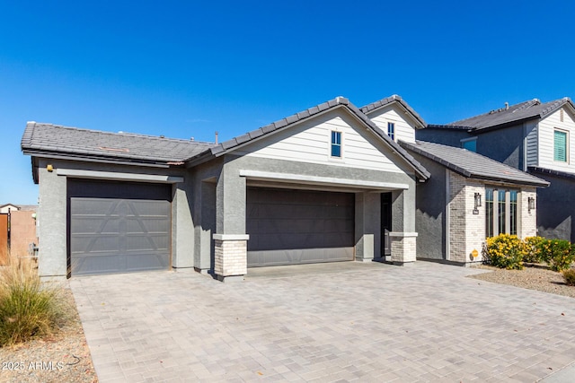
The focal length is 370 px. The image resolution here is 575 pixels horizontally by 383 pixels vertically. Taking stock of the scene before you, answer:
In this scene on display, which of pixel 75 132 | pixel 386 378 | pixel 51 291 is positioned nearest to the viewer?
pixel 386 378

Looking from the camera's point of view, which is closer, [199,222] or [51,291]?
[51,291]

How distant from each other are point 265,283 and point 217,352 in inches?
194

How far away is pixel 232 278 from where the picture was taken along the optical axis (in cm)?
1014

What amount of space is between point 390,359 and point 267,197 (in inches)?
336

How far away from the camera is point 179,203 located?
11.7 metres

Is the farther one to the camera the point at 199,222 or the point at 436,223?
the point at 436,223

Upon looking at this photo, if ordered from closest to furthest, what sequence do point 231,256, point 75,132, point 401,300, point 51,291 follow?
1. point 51,291
2. point 401,300
3. point 231,256
4. point 75,132

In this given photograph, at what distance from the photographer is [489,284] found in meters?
10.5

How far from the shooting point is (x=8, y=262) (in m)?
6.18

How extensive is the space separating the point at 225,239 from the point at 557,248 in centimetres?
1188

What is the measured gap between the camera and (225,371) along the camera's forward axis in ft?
15.1

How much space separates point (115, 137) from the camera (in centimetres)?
1267

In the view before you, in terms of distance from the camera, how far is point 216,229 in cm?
1069

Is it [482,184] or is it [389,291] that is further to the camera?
[482,184]

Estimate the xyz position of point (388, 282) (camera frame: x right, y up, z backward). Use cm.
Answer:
(288, -258, -1056)

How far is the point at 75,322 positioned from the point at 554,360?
24.4 ft

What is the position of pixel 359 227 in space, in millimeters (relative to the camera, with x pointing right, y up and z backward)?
(2914, -1448, -14945)

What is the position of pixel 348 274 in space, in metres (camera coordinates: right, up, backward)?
(1.94, -2.64, -11.84)

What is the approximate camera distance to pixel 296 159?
11266 millimetres

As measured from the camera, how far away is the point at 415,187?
1433cm

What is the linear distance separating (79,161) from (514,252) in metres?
14.6

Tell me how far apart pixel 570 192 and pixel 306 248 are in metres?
12.8
